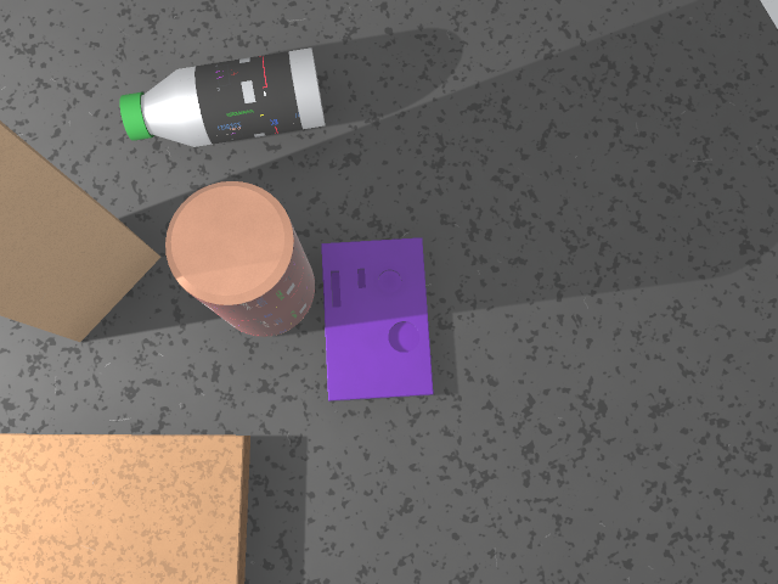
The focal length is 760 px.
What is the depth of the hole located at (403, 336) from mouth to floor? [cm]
0.4 cm
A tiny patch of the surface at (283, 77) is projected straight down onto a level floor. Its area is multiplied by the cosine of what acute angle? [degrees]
5 degrees
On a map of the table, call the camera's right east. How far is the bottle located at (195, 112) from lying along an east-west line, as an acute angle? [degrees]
10 degrees
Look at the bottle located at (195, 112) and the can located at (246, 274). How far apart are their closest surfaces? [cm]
6.6 cm
